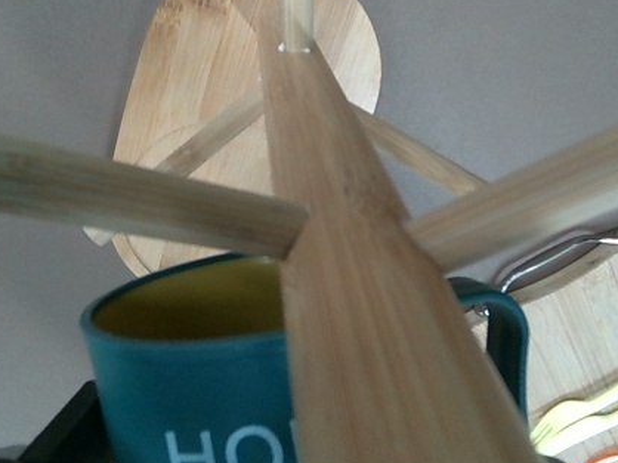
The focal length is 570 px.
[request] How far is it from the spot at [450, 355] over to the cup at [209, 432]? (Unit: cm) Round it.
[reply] 6 cm
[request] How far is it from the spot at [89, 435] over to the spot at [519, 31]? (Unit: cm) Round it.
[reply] 30 cm
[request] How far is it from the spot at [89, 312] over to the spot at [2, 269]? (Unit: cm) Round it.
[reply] 26 cm
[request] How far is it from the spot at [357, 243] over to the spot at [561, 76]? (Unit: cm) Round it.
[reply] 30 cm
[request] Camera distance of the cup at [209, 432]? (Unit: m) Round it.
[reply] 0.11 m
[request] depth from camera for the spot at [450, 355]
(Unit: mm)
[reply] 70 mm
